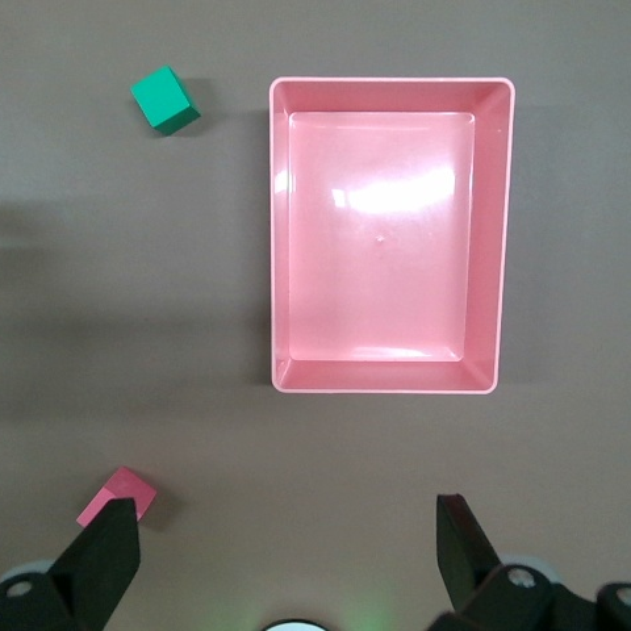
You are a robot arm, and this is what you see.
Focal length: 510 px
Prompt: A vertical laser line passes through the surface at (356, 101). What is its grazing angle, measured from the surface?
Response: Approx. 8°.

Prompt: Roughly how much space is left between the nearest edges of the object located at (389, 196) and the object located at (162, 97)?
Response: Approx. 86mm.

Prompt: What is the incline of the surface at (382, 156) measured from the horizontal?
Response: Approx. 0°.

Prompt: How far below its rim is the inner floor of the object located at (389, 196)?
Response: Approx. 87mm.

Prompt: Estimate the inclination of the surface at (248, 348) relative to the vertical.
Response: Approx. 90°.

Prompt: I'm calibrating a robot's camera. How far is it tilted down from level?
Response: Approx. 80°.

